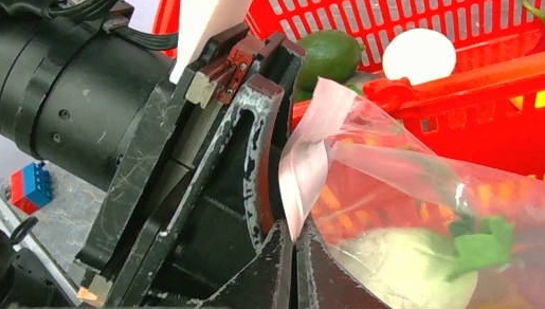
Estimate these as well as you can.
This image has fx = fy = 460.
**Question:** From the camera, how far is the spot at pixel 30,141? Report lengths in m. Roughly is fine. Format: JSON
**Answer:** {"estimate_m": 0.16}

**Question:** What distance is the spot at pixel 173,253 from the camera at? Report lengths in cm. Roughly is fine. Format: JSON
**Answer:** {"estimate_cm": 15}

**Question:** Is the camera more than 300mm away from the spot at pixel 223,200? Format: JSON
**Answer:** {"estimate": false}

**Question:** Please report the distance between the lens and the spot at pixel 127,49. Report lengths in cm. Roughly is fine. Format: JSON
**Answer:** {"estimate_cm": 16}

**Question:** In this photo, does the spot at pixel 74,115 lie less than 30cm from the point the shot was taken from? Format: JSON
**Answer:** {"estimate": true}

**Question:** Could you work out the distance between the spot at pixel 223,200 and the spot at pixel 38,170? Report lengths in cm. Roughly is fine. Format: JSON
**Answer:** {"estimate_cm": 62}

